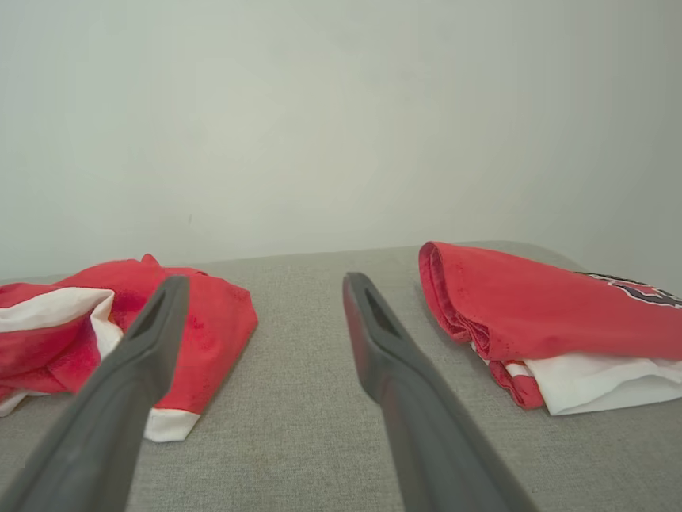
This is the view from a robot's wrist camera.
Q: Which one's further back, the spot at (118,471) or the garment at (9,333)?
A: The garment at (9,333).
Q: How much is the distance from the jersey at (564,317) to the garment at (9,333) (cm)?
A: 38.4 centimetres.
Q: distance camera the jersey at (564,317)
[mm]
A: 308 millimetres.
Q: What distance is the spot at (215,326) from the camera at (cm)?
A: 28.2 centimetres.
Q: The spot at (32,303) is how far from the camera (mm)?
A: 239 millimetres.
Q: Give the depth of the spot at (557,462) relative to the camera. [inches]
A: 9.5 inches.
